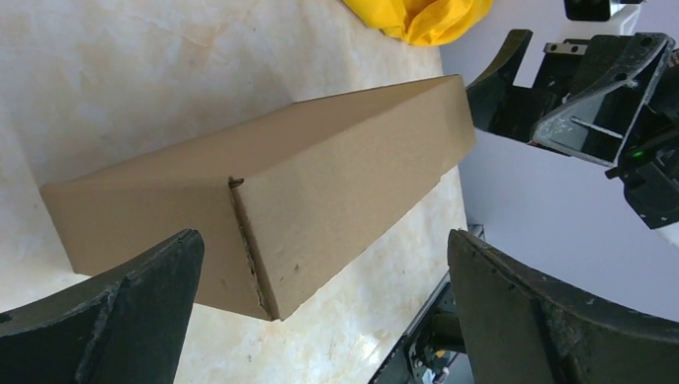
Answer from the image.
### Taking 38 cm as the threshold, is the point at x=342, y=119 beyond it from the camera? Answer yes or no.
no

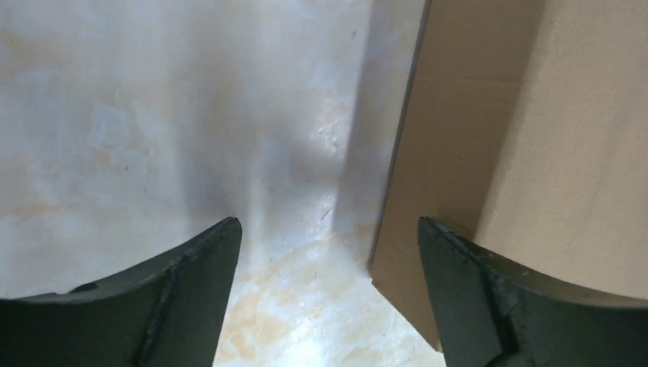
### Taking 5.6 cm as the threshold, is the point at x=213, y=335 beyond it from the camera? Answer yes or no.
yes

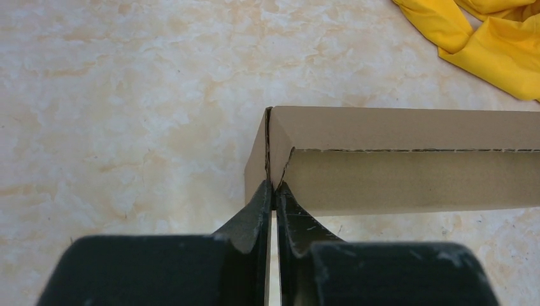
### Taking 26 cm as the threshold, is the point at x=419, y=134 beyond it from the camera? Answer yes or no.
no

